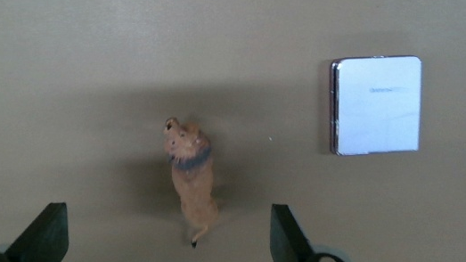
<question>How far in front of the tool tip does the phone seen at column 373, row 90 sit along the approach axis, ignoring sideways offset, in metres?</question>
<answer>0.137 m</answer>
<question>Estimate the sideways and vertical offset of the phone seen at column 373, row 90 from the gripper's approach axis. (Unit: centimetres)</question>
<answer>Right 16.7 cm, then up 4.3 cm</answer>
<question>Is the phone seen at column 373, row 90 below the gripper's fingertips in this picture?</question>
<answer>No</answer>
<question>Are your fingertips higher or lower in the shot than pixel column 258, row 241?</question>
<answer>Higher</answer>
